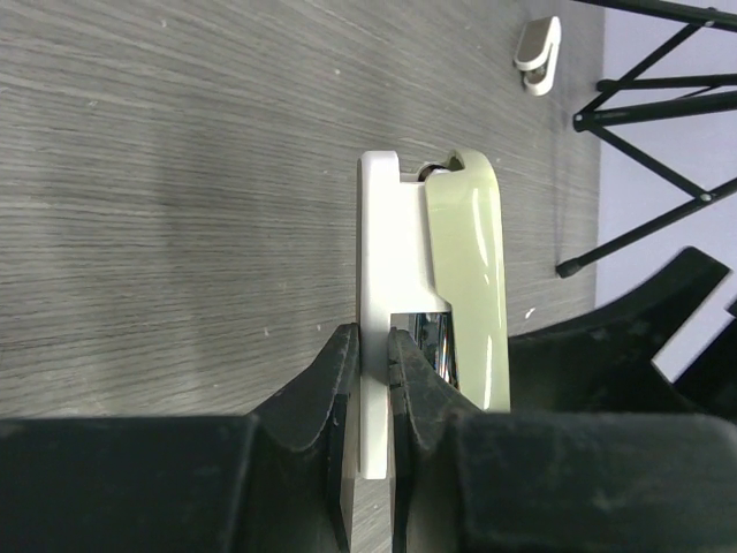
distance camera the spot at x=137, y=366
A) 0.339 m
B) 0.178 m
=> B
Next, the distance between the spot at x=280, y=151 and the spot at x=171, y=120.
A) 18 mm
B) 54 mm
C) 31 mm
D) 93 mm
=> B
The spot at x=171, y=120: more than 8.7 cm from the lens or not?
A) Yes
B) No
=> A
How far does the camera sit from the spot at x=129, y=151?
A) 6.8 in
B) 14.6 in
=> A
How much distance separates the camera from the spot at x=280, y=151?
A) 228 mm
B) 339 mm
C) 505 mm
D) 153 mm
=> A
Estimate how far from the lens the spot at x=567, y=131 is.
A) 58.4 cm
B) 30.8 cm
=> A
